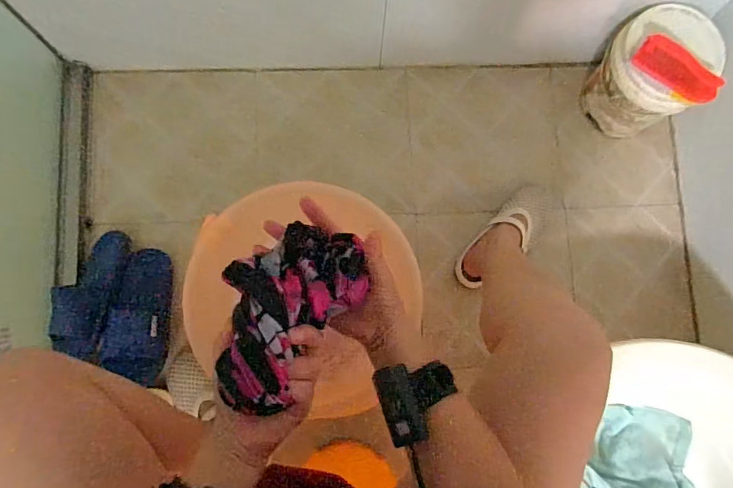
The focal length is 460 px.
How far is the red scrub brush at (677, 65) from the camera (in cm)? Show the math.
Edges: (641, 42), (713, 100)
True size parallel to the image plane ≈ 14.4 cm
Size in the image = √((713 - 641)² + (100 - 42)²) = 92 px
Depth = focal length · true size / size in the image = 460 · 14.4 / 92 = 72.0 cm
